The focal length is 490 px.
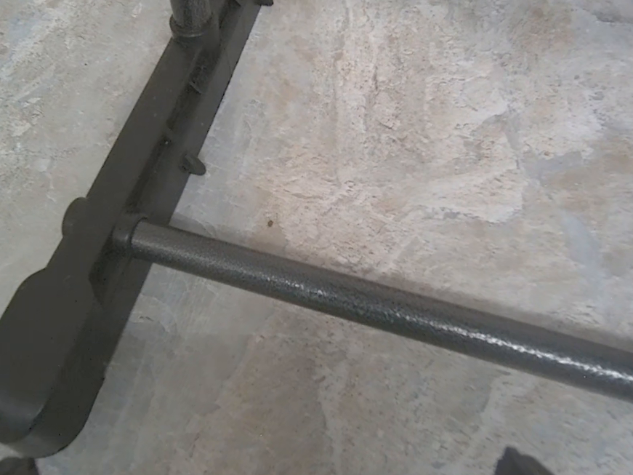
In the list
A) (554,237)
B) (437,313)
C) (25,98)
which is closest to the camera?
(437,313)

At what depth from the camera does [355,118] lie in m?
0.205

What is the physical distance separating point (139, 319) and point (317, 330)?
61 mm

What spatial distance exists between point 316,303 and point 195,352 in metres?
0.043

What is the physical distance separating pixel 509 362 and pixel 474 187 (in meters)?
0.065

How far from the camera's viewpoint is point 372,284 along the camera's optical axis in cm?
15.4

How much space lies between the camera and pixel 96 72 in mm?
216

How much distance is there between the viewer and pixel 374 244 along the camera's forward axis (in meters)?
0.180

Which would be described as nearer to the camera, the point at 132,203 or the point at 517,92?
the point at 132,203

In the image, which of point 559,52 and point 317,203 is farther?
point 559,52

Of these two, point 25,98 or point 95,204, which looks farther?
point 25,98

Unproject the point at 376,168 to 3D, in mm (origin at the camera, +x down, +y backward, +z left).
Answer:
(-26, -194, -22)

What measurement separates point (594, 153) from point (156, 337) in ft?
0.581

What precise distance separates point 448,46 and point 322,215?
0.103 metres

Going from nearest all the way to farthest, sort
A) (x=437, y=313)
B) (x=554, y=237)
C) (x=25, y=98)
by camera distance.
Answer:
(x=437, y=313) → (x=554, y=237) → (x=25, y=98)

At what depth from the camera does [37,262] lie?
0.173 m

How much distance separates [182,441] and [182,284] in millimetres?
47

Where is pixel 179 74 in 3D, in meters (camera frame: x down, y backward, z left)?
(-0.060, -0.185, 0.055)

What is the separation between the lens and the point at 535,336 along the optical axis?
153 millimetres

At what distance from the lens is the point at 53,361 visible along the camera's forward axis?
13.4cm

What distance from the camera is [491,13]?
0.773 ft

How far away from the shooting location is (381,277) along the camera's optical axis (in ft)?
0.570

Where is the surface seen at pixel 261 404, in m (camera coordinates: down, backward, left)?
(0.048, -0.154, 0.018)
